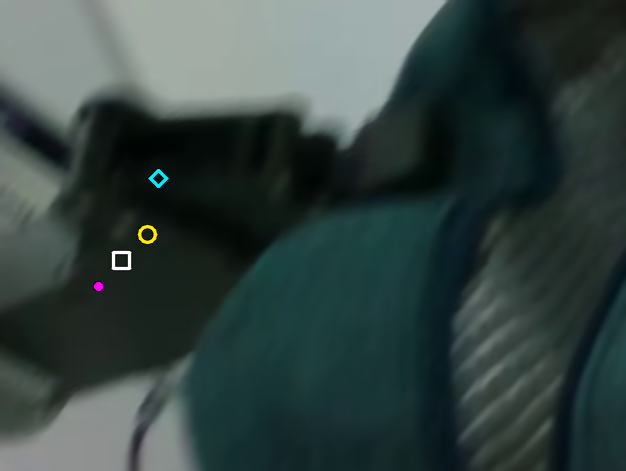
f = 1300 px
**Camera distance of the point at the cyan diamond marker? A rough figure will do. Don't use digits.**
two hundred ninety millimetres

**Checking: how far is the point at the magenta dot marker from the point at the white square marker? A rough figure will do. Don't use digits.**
thirteen millimetres

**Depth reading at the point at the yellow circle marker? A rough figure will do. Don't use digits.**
two hundred ninety-four millimetres

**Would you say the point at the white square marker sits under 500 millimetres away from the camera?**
yes

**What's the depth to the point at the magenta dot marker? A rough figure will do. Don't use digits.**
three hundred ten millimetres

